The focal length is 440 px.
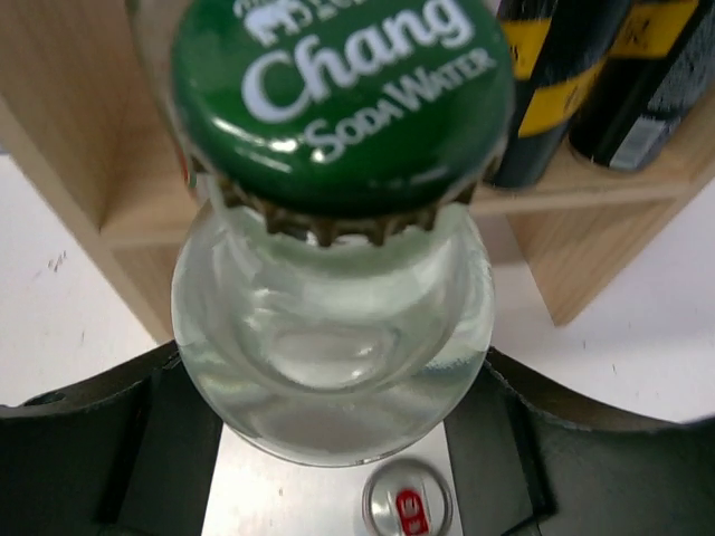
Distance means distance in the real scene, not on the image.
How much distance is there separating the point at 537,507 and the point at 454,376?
3.4 cm

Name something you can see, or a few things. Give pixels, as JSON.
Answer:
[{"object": "clear glass bottle", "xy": [335, 335]}]

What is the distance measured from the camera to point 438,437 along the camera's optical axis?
1.286 ft

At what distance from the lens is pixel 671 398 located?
0.424 m

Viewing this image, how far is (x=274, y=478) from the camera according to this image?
0.366 meters

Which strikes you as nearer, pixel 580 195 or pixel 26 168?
pixel 26 168

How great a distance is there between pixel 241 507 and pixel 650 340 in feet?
1.429

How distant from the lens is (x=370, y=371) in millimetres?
89

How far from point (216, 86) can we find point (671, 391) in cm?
51.6

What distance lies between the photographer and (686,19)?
0.209 metres

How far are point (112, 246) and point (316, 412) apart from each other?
0.677 feet

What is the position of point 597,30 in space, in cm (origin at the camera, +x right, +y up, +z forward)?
(10.4, 10.4, 18.7)

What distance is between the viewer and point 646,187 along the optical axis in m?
0.285

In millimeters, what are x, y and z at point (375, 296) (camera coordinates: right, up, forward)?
(4, -5, 78)

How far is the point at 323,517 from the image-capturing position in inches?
13.88

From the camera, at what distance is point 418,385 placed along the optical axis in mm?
95

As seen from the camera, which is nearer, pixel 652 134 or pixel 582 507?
pixel 582 507
